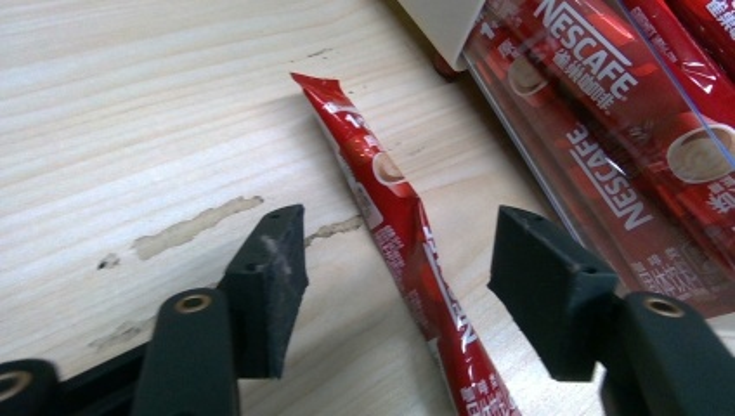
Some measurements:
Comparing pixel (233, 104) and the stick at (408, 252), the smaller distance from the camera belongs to the stick at (408, 252).
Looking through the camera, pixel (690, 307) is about 2.5 inches away.
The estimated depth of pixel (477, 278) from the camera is 5.6 inches.
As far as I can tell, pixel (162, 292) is 4.8 inches from the camera.
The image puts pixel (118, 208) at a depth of 5.1 inches.
